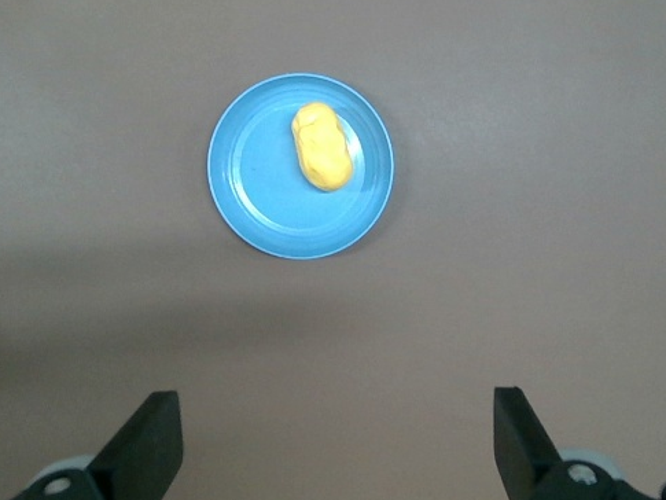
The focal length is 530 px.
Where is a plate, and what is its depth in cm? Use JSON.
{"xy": [269, 205], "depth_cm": 58.0}
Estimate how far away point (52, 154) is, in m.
0.576
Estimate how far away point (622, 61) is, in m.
0.595
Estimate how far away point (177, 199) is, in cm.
58.5
